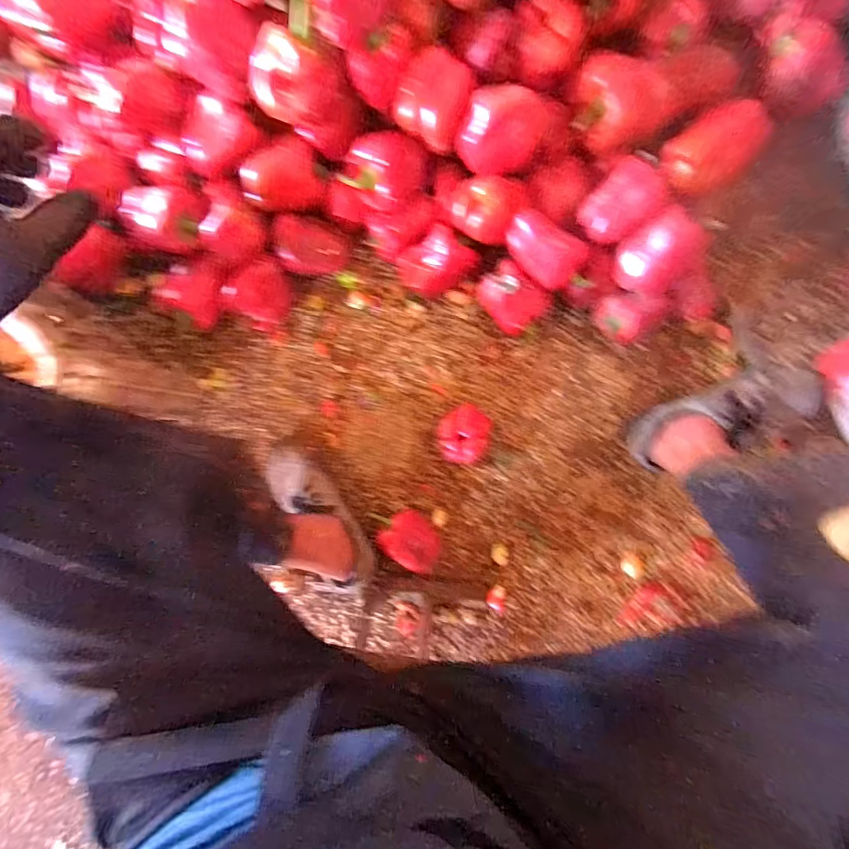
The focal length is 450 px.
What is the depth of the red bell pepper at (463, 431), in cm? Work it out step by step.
Opposite edges: (464, 403), (464, 466)
Real size ≈ 9.6 cm
Size in the image = 466 − 403 = 63 px
Distance = focal length × real size ÷ size in the image = 450 × 9.6 ÷ 63 = 68.6 cm
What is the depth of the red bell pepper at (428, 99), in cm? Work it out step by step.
Opposite edges: (449, 51), (417, 139)
Real size ≈ 12.6 cm
Size in the image = √((449 − 417)² + (139 − 51)²) = 94 px
Distance = focal length × real size ÷ size in the image = 450 × 12.6 ÷ 94 = 60.3 cm
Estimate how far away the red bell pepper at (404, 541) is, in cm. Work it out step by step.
Opposite edges: (388, 520), (437, 563)
Real size ≈ 10.0 cm
Size in the image = √((437 − 388)² + (563 − 520)²) = 65 px
Distance = focal length × real size ÷ size in the image = 450 × 10.0 ÷ 65 = 69.2 cm
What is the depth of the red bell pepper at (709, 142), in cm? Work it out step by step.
Opposite edges: (668, 185), (766, 108)
Real size ≈ 17.2 cm
Size in the image = √((766 − 668)² + (185 − 108)²) = 125 px
Distance = focal length × real size ÷ size in the image = 450 × 17.2 ÷ 125 = 61.9 cm
